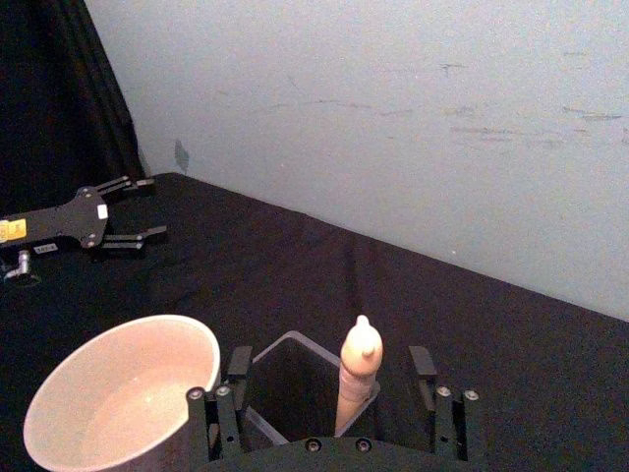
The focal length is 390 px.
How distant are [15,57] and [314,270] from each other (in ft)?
2.635

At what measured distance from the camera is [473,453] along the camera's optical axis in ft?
0.370

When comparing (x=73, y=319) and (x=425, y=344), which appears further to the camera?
(x=73, y=319)

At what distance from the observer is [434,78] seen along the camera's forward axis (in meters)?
0.379

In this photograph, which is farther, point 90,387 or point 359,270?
point 359,270

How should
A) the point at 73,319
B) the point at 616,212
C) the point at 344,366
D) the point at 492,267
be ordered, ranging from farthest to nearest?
the point at 73,319 → the point at 492,267 → the point at 616,212 → the point at 344,366

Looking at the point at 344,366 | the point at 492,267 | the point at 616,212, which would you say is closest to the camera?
the point at 344,366

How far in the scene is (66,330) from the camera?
441 mm

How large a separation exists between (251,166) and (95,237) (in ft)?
1.129

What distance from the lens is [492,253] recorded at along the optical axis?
420 millimetres

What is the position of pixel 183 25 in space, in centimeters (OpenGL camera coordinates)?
(-20.9, 34.3, -62.3)

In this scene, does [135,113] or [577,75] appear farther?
[135,113]

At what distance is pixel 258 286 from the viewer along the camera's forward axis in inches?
18.40

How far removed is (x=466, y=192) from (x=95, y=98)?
0.849m

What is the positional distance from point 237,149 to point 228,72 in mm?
131

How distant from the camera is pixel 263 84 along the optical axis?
55.6cm

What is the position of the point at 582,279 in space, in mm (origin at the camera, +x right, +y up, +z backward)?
(258, -42, -366)

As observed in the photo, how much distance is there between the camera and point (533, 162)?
351 millimetres

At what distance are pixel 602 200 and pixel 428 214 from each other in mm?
173

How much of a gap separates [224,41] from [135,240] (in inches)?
14.12

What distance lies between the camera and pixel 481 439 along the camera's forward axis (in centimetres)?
11.8

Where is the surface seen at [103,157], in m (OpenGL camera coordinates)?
(-0.503, 0.189, -0.927)

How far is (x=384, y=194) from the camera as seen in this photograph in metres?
0.491
